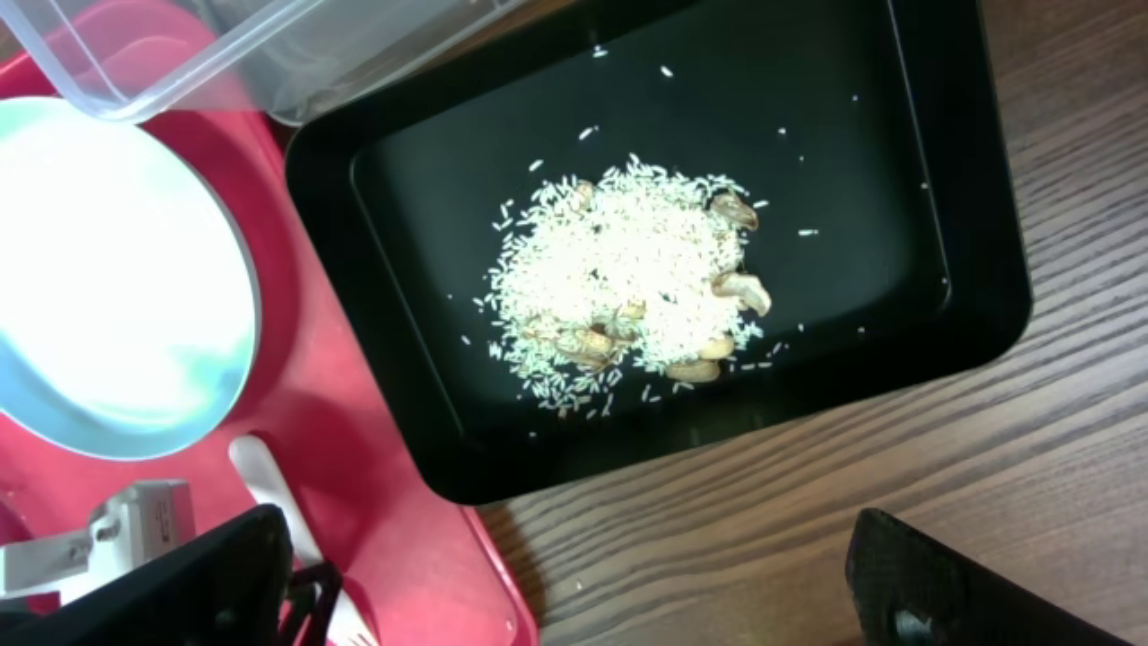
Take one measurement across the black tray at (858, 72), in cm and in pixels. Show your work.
Actual span ≈ 27.2 cm
Edges: (343, 304), (998, 127)
Apparent span = √((998 - 343)² + (304 - 127)²) = 678 px
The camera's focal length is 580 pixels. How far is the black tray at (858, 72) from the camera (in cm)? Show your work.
Depth = focal length · actual span / apparent span = 580 · 27.2 / 678 = 23.3 cm
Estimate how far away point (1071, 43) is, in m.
0.234
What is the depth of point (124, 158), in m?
0.281
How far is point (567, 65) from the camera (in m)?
0.254
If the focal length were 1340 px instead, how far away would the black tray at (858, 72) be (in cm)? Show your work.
Depth = focal length · actual span / apparent span = 1340 · 27.2 / 678 = 53.8 cm
